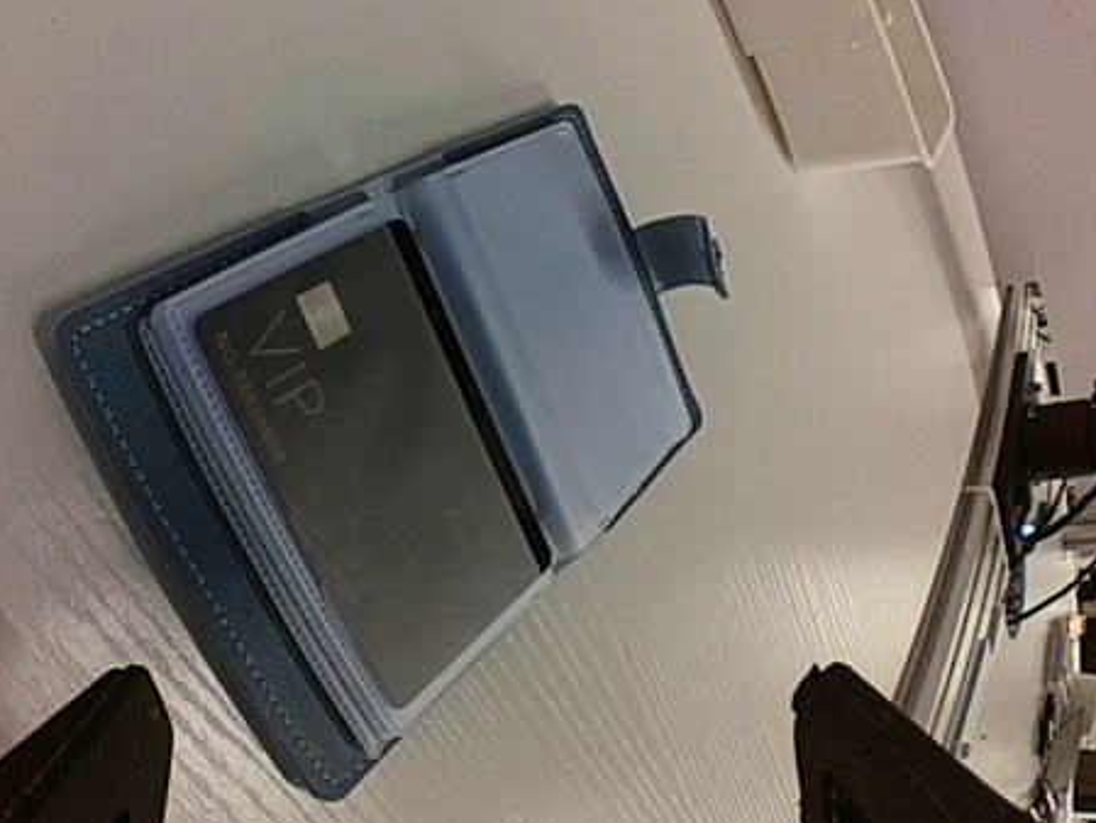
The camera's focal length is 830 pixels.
If the robot must push one through a tight opening, which is the riskier choice, the card holder at (504, 230) or the black credit card at (350, 394)?
[1] the card holder
[2] the black credit card
1
Would placing the card holder at (504, 230) require less free space than placing the black credit card at (350, 394)?
[1] no
[2] yes
1
